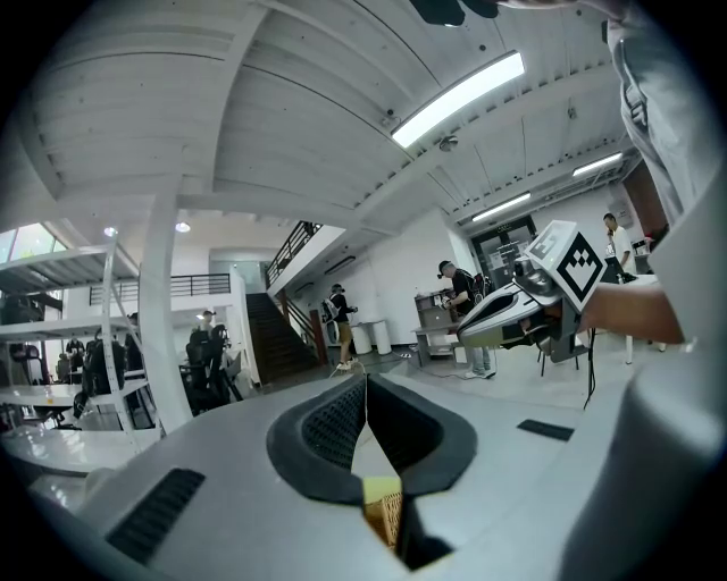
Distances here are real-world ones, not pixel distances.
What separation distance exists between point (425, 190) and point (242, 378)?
16.421 ft

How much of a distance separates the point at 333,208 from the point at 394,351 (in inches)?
121.49

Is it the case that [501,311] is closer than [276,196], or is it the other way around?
[501,311]

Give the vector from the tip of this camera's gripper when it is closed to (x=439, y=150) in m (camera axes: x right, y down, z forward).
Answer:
(0.822, -1.592, 1.395)

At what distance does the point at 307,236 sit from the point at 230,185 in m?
2.96

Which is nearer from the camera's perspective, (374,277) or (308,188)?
(308,188)

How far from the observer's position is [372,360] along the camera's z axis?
10.988 ft

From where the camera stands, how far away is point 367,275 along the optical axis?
4.24 meters

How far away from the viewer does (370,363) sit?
317.2 centimetres

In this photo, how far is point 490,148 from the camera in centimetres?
161.5

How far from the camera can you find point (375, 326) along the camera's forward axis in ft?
12.02

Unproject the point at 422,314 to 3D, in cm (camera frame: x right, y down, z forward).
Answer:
(115.3, 52.7, 329.7)

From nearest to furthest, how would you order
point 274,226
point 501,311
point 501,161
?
point 501,311, point 501,161, point 274,226

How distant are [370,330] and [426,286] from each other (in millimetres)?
1748

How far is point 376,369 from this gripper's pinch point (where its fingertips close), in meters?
3.03

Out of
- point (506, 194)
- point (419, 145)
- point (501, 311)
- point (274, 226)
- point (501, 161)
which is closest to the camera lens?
point (501, 311)

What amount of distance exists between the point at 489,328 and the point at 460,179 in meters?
3.16

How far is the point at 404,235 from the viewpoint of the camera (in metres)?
3.52

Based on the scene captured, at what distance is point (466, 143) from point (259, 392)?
181.05 inches

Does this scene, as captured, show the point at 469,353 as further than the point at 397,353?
No

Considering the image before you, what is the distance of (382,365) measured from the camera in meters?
2.90

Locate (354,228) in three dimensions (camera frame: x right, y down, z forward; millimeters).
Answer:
(-158, -1029, 2835)

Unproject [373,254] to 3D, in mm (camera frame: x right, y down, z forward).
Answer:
(217, -825, 4101)

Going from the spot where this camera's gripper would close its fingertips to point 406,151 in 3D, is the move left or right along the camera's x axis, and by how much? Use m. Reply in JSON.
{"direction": "right", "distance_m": 0.489}

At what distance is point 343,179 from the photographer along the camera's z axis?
199.3cm

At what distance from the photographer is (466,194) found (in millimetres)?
2760

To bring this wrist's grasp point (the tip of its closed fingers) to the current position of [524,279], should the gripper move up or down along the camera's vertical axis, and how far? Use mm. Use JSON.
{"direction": "up", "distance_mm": 65}
